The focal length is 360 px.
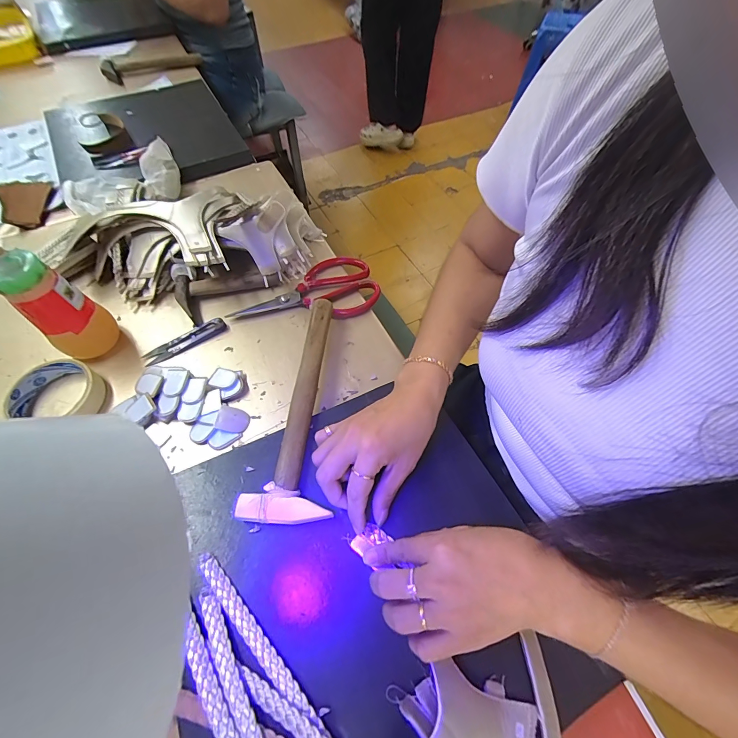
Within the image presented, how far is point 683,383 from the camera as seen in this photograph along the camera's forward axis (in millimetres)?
176

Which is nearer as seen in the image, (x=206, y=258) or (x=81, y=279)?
(x=206, y=258)

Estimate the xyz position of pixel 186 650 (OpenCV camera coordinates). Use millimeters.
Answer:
(-136, 210, 267)

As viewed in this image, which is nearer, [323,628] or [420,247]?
[323,628]

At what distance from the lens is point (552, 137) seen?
8.58 inches

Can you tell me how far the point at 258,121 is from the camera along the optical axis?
111.9 centimetres

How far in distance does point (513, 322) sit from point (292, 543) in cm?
25.7

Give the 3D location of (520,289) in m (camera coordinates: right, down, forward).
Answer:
(0.102, -0.053, 0.241)

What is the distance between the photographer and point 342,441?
0.310 m

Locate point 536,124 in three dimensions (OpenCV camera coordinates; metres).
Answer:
(0.108, -0.158, 0.231)

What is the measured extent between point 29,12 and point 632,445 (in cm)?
143.3

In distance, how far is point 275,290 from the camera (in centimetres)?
48.7

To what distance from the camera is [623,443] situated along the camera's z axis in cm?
20.1

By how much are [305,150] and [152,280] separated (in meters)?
1.731

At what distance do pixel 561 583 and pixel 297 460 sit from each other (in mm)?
225

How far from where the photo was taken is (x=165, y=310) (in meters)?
0.473

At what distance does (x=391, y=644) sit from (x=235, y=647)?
12.0cm

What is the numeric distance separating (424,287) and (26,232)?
1186 millimetres

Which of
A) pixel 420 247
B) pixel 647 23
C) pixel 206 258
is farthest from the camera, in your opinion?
pixel 420 247

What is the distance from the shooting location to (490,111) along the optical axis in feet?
6.766

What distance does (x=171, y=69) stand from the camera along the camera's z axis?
0.791m

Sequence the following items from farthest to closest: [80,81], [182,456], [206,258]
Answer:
[80,81], [206,258], [182,456]

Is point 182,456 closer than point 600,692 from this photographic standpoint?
No
